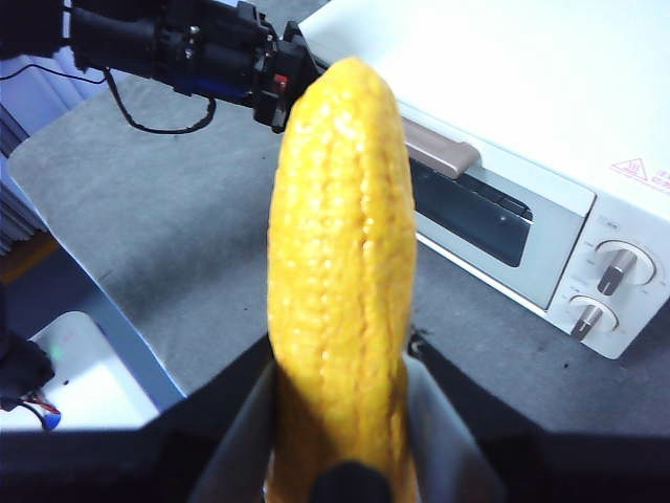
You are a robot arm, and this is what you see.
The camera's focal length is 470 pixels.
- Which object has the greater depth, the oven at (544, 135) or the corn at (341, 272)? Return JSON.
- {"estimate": "oven"}
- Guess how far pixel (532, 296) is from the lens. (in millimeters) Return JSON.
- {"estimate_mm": 418}
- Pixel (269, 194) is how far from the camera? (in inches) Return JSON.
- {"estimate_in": 23.4}
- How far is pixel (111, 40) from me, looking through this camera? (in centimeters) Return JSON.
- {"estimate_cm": 31.8}
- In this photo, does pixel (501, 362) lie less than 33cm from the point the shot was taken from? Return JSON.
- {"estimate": false}
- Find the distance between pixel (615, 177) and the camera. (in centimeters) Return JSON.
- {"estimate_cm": 28.7}
